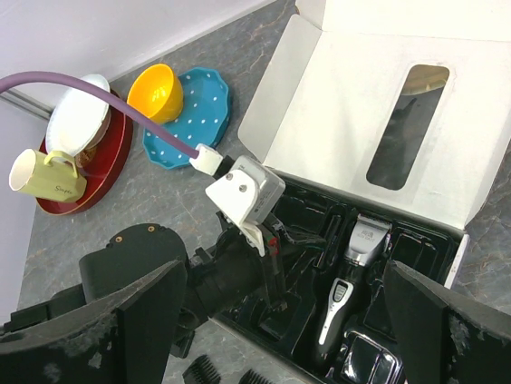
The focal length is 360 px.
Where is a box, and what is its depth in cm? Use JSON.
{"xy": [362, 100], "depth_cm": 42.7}
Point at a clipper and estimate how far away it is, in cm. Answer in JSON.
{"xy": [349, 281], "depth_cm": 39.0}
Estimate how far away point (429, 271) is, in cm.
36.7
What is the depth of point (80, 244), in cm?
70.5
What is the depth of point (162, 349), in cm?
12.3
